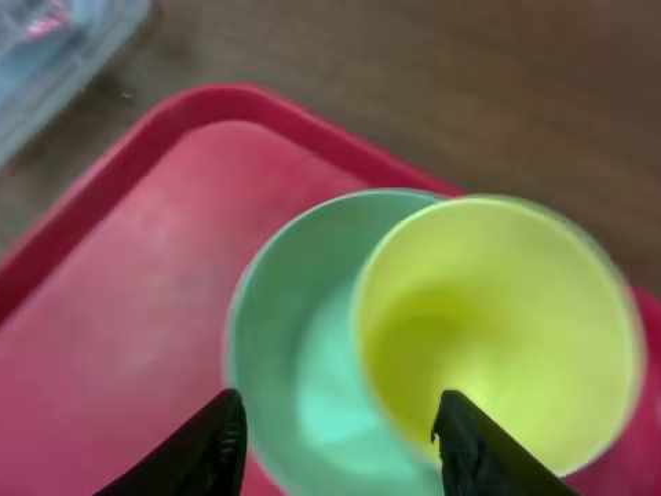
Which is closer to where the photo was taken from, the spot at (219,143) or the spot at (274,327)? Reply in plain English.
The spot at (274,327) is closest.

In this image, which is closer: the spot at (225,181) or the spot at (378,273)? Reply in plain English.
I'd say the spot at (378,273).

What is the distance between the camera and the spot at (10,309)? Reply in plain English.
20.9 cm or so.

Is the spot at (262,449) more in the foreground than the spot at (204,208)? Answer yes or no.
Yes

